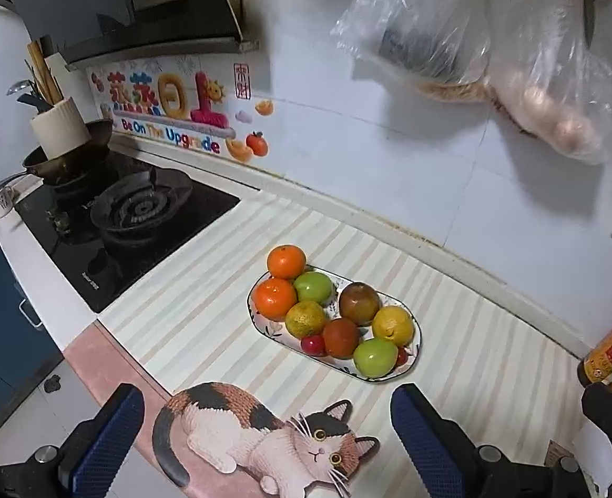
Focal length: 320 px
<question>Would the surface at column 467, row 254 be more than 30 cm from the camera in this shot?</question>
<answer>yes</answer>
